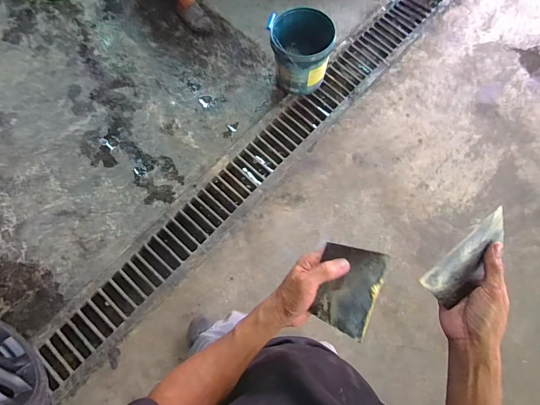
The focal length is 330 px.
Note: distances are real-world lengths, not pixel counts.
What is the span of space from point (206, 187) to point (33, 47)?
128.6 centimetres

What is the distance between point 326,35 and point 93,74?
4.176ft

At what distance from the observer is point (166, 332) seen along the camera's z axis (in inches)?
57.05

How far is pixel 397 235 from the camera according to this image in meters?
1.623

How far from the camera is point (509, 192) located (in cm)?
167.2

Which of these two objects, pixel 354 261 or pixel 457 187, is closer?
pixel 354 261

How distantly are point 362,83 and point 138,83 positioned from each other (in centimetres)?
125.5

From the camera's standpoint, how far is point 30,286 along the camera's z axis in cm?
148.4

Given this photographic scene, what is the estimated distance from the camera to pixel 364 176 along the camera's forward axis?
1.649 meters

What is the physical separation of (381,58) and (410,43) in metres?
0.198

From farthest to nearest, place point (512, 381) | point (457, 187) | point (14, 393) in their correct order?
1. point (457, 187)
2. point (512, 381)
3. point (14, 393)

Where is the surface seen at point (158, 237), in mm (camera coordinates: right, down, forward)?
(-530, 168, 1587)

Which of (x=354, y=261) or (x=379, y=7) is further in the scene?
(x=379, y=7)

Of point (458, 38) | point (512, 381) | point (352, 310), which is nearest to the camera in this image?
point (352, 310)

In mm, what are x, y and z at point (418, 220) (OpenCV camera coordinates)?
(730, 87, 1632)

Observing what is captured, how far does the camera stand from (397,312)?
1.488 m

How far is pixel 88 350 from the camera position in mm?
1437

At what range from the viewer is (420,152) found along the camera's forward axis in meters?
1.729

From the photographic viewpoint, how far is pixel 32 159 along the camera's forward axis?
1.673 m

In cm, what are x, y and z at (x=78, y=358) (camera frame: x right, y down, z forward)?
(-82.1, 66.9, 142.4)

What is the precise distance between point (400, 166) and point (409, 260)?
476 mm

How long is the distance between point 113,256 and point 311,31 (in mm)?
1439

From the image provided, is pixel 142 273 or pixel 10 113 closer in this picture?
pixel 142 273
